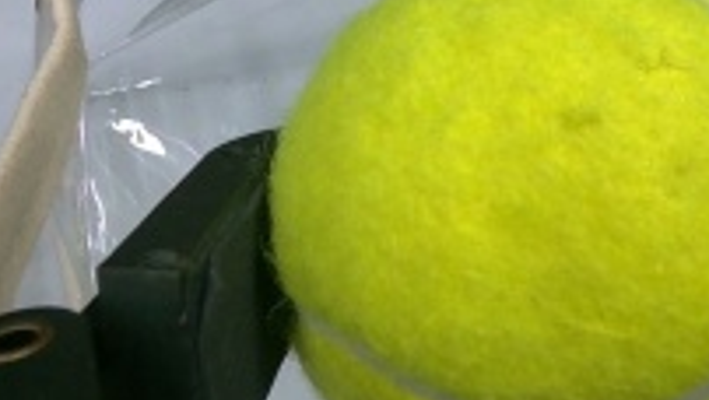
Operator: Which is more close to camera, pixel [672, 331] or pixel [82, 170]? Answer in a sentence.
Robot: The closer one is pixel [672, 331].
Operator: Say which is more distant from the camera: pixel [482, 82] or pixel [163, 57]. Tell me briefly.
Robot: Pixel [163, 57].
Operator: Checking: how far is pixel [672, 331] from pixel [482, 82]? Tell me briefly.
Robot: Just about 2.9cm.
